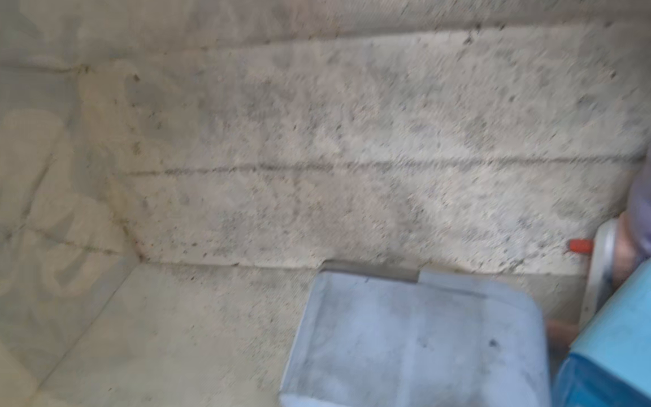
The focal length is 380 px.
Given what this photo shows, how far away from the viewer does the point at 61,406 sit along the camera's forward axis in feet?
0.578

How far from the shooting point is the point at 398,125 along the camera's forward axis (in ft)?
0.663

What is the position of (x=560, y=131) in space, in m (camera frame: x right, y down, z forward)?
(0.110, -0.030, 0.193)

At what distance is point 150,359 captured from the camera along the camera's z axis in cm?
19.5

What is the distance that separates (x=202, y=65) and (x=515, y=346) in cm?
18.8

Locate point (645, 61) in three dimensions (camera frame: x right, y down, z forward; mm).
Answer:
(133, -54, 176)

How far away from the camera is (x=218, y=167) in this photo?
0.750 feet

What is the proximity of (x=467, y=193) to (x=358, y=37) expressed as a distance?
0.309 feet

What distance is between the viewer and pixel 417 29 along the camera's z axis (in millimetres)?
184

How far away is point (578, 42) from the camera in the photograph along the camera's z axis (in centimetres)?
17.8

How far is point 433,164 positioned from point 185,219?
0.158m

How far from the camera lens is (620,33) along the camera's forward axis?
0.174m

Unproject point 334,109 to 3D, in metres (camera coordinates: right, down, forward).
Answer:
(0.004, -0.044, 0.204)

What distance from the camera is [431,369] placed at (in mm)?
133

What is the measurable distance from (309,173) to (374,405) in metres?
0.128

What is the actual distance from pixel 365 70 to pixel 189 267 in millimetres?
155

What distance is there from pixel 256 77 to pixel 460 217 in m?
0.132

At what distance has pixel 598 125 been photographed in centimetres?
18.9

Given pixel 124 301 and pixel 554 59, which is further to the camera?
pixel 124 301

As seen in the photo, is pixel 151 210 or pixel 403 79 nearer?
pixel 403 79
